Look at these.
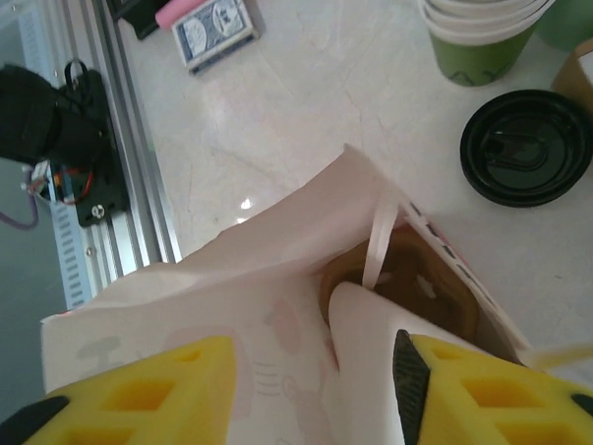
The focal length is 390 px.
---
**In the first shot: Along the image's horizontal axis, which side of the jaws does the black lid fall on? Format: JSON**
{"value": "right"}

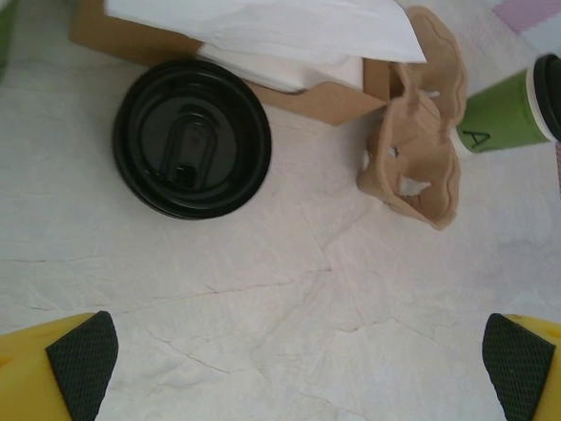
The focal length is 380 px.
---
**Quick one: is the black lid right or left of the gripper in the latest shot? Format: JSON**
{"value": "left"}

